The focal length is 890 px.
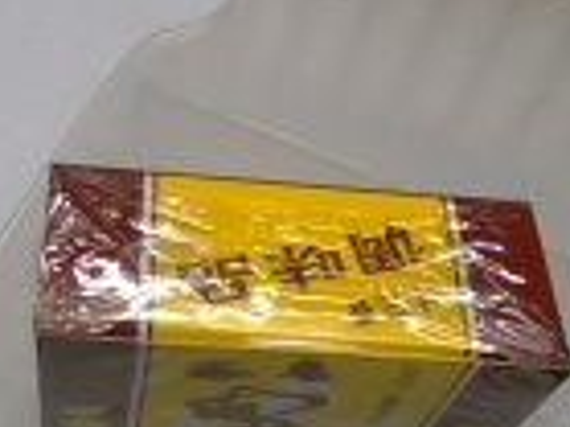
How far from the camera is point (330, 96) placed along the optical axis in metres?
0.233

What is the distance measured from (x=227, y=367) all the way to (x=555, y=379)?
3.6cm

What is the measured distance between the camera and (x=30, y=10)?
0.293m

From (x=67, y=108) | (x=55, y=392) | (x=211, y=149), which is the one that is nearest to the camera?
(x=55, y=392)

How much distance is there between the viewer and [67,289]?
94 millimetres

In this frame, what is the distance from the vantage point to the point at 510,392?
10.6 cm

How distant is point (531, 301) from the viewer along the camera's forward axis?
0.350 ft

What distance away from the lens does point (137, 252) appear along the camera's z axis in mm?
99

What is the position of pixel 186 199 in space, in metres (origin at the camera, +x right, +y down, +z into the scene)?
(-0.012, -0.002, 0.104)

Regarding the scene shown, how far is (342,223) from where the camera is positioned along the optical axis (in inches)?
4.22

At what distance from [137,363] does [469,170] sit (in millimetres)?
154

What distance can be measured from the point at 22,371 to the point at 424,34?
4.70 inches

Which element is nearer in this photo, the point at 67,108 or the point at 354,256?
the point at 354,256

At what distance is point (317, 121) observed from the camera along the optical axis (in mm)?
238

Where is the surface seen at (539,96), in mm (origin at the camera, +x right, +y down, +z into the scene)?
(59, -27, 217)
